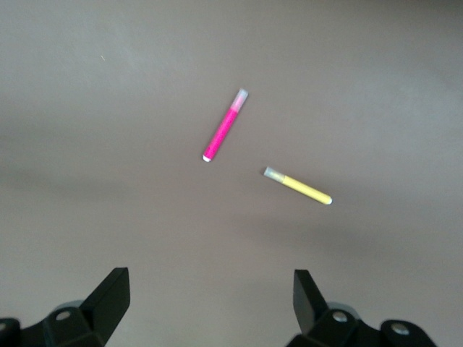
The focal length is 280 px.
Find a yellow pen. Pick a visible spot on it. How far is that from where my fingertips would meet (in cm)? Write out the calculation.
Where the fingertips would meet: at (214, 276), depth ≈ 16.4 cm
Yellow pen: at (277, 176), depth ≈ 49.0 cm
Forward = object depth − fingertip depth = 49.0 − 16.4 = 32.6 cm
Right of the fingertips ≈ 8.8 cm
Down from the fingertips ≈ -5.6 cm
Distance = √(forward² + right² + down²) = √(32.6² + 8.8² + (-5.6)²) = 34.2 cm
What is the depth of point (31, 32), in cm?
44.2
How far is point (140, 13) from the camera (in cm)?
43.8
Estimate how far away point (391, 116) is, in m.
0.477
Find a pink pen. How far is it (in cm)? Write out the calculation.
Position in the image: (228, 118)
Edge pixels: (205, 161), (245, 90)
Span in the image = √((245 − 205)² + (161 − 90)²) = 81 px
Real span ≈ 13.4 cm
Distance from the camera = focal length × real span / span in the image = 280 × 13.4 / 81 = 46.3 cm
